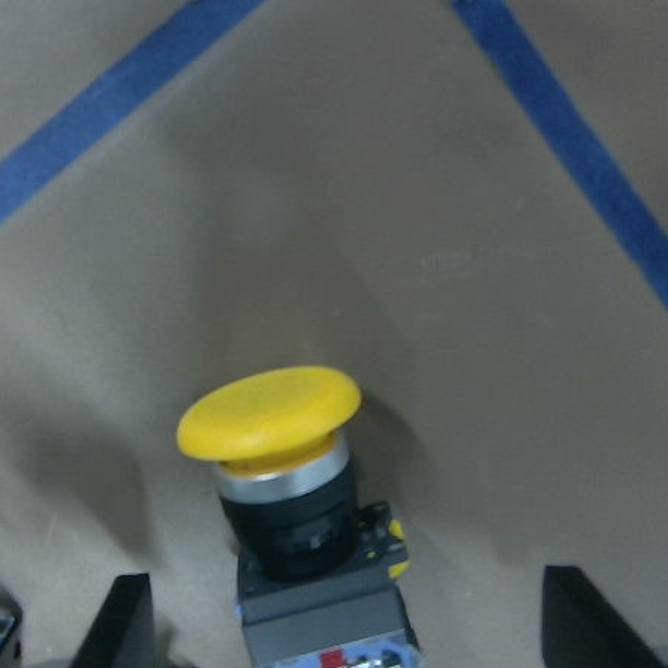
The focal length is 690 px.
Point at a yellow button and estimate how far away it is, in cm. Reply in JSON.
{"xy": [286, 411], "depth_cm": 13.9}
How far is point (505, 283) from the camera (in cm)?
16.4
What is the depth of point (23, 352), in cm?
16.2
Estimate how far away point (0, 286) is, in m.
0.160
